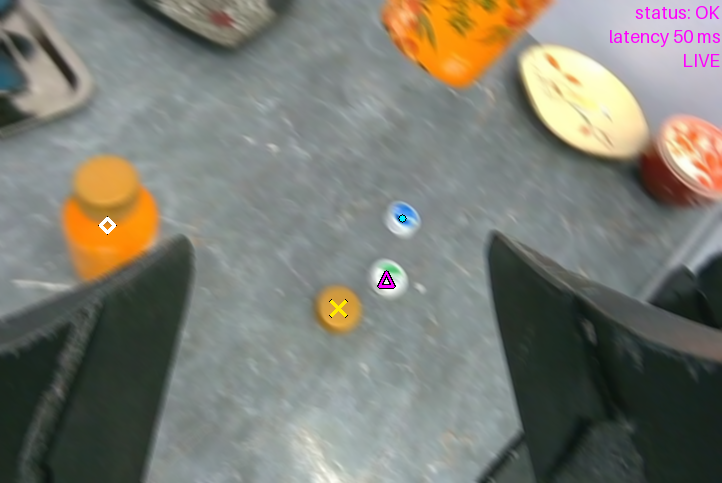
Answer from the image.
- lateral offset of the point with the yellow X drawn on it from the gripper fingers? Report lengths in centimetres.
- Left 0.4 cm
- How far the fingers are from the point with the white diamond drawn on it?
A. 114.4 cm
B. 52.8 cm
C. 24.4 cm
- C
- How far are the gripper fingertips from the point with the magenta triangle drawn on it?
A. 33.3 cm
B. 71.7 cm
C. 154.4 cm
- A
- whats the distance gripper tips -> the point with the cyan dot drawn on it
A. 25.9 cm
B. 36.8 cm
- B
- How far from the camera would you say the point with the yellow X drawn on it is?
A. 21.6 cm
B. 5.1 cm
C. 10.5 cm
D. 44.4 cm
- D
